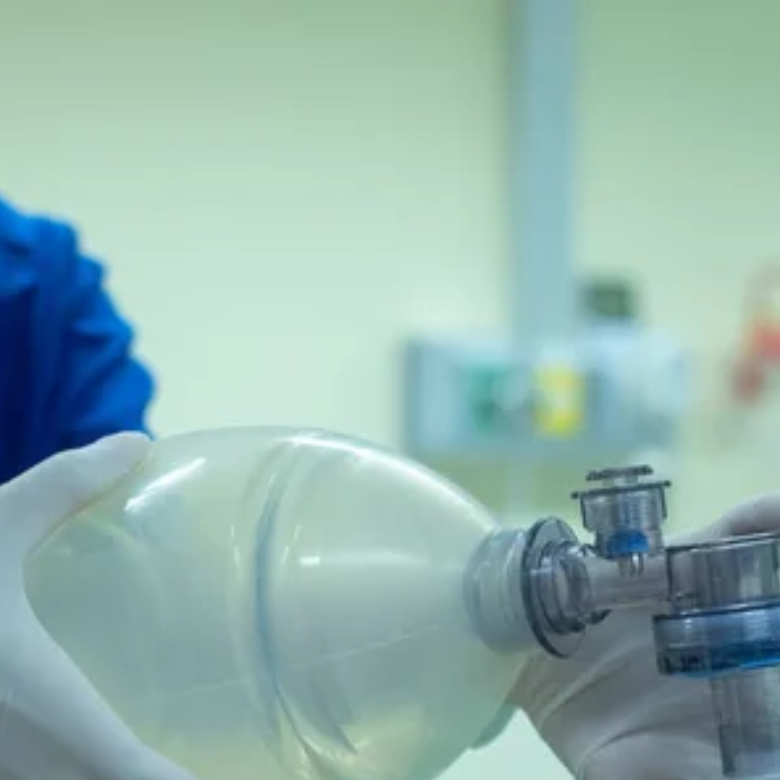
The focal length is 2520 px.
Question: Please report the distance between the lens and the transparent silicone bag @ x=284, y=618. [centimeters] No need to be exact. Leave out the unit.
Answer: 77

